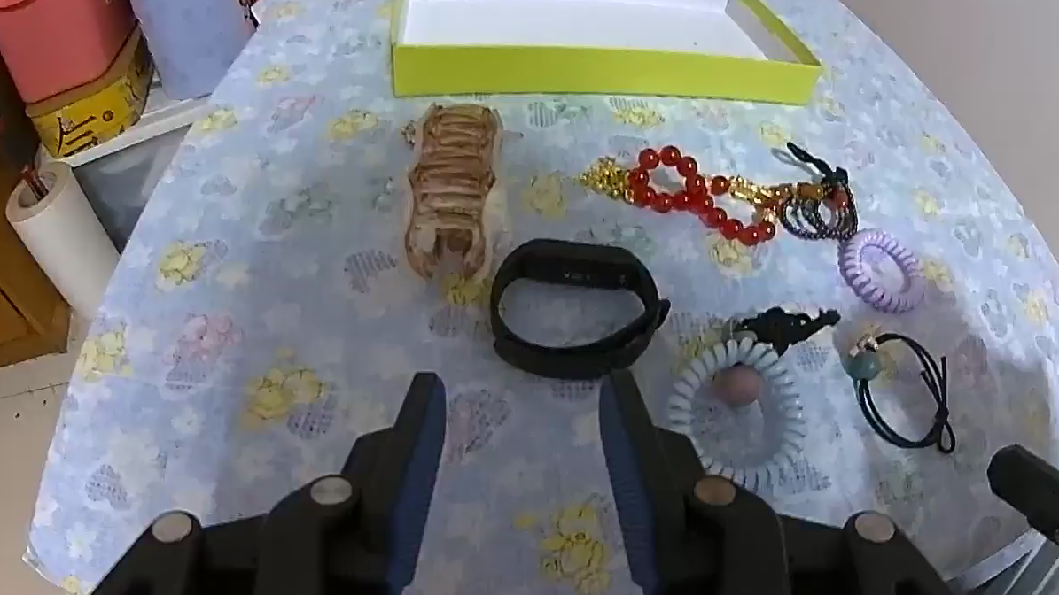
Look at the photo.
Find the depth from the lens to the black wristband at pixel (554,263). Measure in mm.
209mm
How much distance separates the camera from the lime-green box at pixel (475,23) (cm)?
36.7cm
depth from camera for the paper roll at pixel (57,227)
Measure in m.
0.593m
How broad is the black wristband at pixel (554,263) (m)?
0.066m
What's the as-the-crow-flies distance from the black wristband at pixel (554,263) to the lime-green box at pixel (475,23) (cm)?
23.3cm
